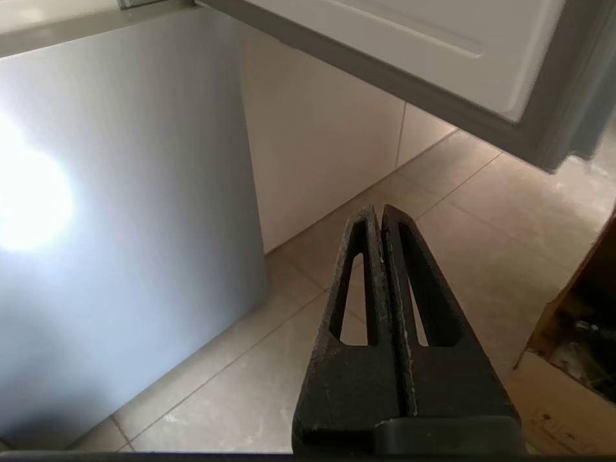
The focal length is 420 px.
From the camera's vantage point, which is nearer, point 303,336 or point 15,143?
point 15,143

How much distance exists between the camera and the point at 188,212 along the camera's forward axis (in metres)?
0.814

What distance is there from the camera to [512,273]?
120.4 cm

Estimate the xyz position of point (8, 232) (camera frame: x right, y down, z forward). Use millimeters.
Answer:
(-409, 2, 609)

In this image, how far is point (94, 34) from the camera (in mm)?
556

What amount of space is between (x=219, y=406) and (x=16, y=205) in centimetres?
61.9

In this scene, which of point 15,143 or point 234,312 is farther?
point 234,312

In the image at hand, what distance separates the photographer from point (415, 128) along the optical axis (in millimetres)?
1391

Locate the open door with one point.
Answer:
(420, 41)

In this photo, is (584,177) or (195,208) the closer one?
(195,208)

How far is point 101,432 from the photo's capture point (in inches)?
37.99

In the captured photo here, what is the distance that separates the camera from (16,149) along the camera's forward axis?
0.563 m

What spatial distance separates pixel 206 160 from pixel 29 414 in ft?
1.887

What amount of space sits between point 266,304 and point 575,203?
3.680 feet

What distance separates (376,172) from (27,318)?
3.279 feet

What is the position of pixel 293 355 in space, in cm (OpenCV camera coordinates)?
(-3.5, 31.3, 106.3)

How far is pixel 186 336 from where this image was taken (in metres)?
0.997

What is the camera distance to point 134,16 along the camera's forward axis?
0.587 m
